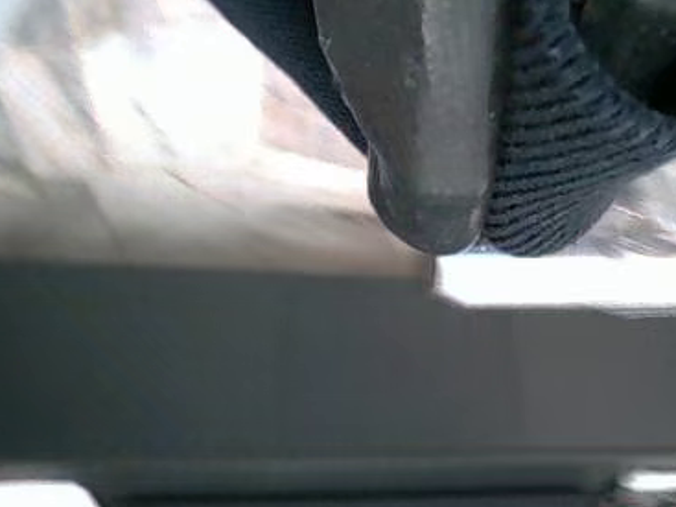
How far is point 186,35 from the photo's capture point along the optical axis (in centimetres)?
109.1

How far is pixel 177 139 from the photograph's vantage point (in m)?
1.25

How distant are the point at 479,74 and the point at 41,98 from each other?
121.2cm

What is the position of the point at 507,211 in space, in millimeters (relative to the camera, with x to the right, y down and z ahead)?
(19, -5, 80)

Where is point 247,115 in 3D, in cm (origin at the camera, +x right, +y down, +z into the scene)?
(-13.9, -21.9, 121.0)

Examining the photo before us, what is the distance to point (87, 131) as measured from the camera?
1229 mm

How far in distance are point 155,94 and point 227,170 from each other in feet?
0.63

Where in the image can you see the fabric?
(627,122)

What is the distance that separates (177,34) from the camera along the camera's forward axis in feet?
3.57

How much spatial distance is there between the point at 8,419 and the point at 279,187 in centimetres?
58.9

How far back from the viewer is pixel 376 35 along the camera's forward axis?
2.72 inches

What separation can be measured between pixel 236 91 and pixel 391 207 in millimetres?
1125

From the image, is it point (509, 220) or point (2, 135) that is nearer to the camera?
point (509, 220)

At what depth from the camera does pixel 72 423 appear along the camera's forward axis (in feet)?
3.24

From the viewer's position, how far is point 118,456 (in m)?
0.97

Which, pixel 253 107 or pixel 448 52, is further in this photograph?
pixel 253 107

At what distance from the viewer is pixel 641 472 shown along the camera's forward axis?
1.14 metres

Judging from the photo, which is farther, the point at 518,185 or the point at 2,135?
the point at 2,135
